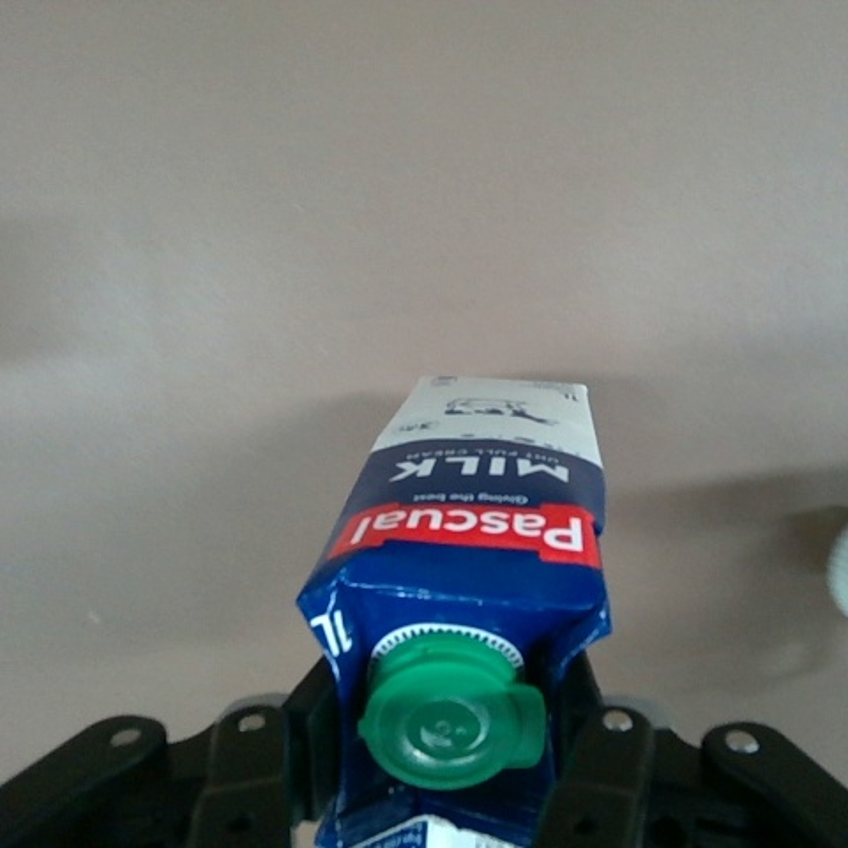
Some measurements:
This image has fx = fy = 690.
Input: Before I do anything, I need to know how wide the green cap is. Tell me briefly.
Output: I'd estimate 33 millimetres.
